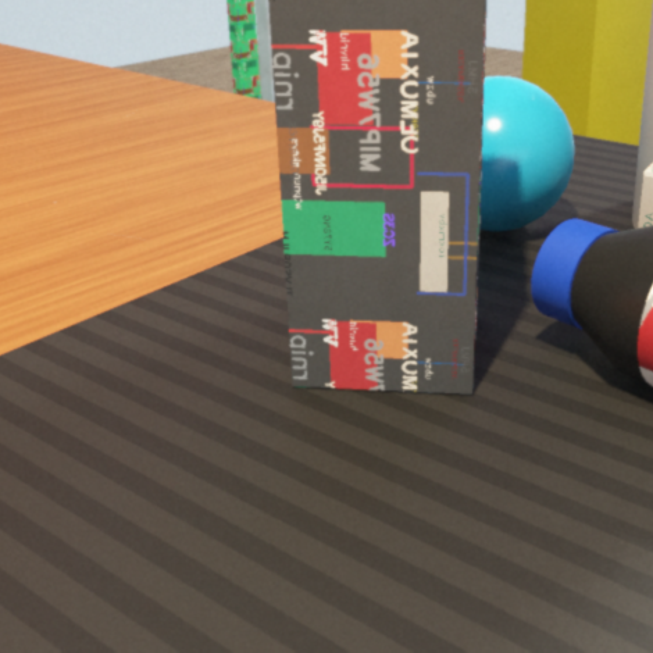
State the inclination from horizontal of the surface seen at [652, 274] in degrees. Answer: 47
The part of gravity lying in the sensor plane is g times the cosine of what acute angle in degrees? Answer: 26
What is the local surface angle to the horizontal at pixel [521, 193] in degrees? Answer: 77
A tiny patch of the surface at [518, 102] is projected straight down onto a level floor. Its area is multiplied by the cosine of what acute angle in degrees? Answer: 35
